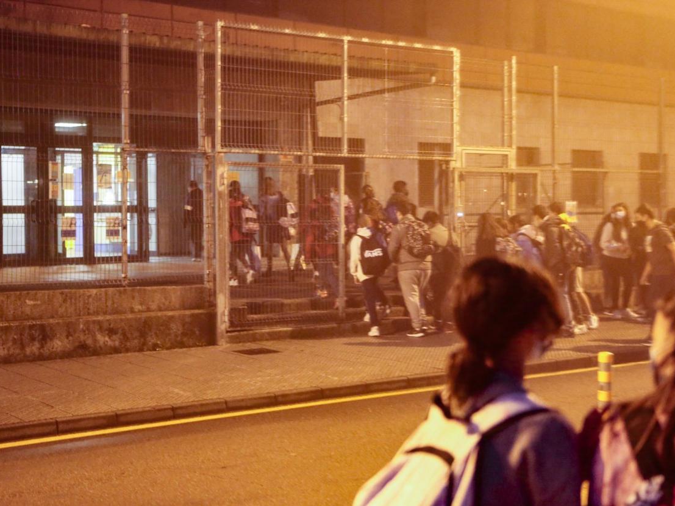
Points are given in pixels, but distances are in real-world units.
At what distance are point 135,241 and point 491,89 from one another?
45.2 ft

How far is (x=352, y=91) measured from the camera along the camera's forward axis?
564 inches

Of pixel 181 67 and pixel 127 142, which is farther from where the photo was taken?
pixel 181 67

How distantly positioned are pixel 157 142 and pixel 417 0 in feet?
47.1

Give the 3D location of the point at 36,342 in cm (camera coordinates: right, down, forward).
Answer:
(-371, 110, 1173)

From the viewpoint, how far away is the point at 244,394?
951 centimetres

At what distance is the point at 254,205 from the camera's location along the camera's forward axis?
13254mm

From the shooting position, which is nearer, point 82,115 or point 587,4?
point 82,115

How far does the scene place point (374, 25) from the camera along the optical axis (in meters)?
24.7

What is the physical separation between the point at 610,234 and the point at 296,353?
6.84m

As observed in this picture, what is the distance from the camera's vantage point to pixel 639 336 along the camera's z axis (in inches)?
546

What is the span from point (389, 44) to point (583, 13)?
55.7 ft

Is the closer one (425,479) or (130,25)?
(425,479)

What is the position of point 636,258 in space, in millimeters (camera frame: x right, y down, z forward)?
(5124, 89, 16168)

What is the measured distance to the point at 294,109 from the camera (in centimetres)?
1369

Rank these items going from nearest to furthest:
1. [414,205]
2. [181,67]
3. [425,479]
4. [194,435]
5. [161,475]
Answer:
1. [425,479]
2. [161,475]
3. [194,435]
4. [414,205]
5. [181,67]

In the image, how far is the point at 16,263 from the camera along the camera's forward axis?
1192 centimetres

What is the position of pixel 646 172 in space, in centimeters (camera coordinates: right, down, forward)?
(575, -150, 1762)

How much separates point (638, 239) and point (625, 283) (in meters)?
0.82

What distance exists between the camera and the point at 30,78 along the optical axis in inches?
472

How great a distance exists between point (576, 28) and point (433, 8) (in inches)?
224

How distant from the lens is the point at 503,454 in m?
2.06

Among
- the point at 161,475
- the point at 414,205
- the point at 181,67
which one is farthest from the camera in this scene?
the point at 181,67
